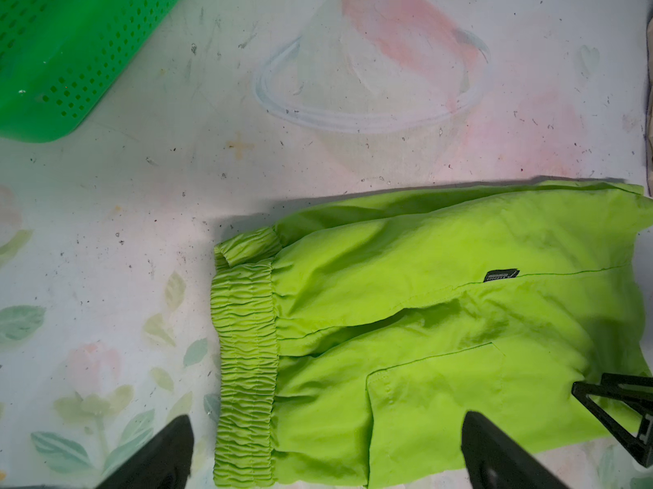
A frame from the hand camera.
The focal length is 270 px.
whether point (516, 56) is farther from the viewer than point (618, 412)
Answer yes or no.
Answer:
yes
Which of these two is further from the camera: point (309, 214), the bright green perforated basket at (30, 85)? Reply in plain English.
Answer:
Between point (309, 214) and the bright green perforated basket at (30, 85), the more distant from the lens is point (309, 214).
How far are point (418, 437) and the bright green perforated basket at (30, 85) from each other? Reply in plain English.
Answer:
The estimated distance from the bright green perforated basket at (30, 85) to point (418, 437) is 38.8 centimetres.
